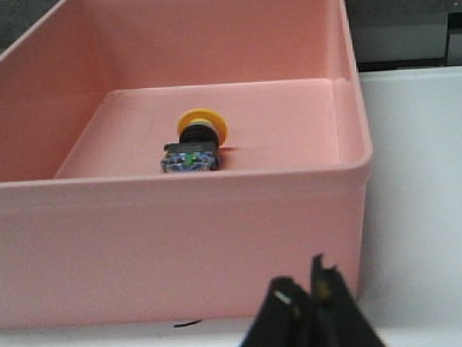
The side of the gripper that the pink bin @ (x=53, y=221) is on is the left.
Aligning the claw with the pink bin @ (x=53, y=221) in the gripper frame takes 12 cm to the left and 6 cm down.
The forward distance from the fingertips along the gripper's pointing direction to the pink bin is 15 cm.
